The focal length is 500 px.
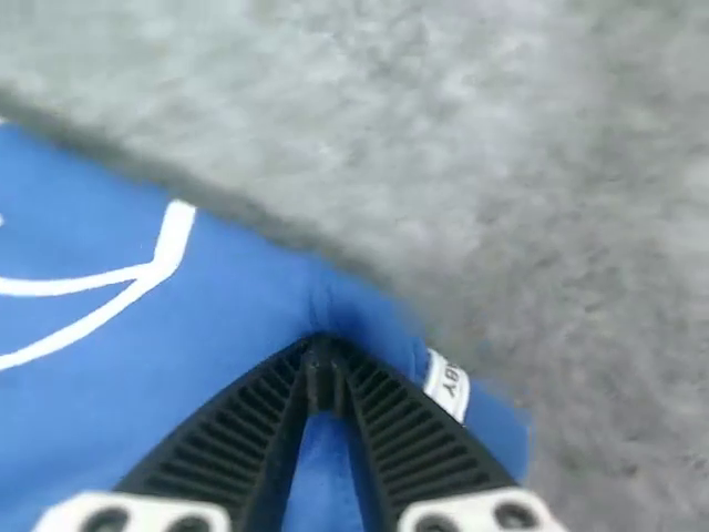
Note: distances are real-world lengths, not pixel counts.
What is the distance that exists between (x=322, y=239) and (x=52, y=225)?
0.210ft

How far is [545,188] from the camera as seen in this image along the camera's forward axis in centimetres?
13.0

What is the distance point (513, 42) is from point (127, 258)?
0.106 meters

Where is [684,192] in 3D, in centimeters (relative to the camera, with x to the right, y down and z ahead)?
(8.9, -1.8, 13.4)

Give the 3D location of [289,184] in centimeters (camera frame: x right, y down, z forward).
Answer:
(-1.5, -1.9, 12.3)

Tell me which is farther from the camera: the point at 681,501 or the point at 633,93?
the point at 681,501

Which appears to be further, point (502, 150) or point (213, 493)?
point (502, 150)

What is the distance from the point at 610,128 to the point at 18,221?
0.480 ft

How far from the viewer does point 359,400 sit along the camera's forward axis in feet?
0.343

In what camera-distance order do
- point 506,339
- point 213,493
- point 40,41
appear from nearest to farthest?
point 213,493, point 40,41, point 506,339

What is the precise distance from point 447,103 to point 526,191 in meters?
0.031

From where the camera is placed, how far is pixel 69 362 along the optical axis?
4.89 inches

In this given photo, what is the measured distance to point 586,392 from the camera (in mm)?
145

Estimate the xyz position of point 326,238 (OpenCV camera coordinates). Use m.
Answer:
(-0.006, -0.006, 0.127)

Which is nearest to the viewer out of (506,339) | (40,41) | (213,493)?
(213,493)

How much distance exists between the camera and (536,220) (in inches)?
5.17

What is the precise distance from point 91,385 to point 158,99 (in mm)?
72

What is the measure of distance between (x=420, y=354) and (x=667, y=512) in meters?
0.103

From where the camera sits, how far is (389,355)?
0.425 feet

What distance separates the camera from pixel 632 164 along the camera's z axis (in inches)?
5.14

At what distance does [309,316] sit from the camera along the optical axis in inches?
5.07

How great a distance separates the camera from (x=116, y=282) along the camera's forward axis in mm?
123

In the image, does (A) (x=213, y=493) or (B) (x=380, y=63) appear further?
(B) (x=380, y=63)
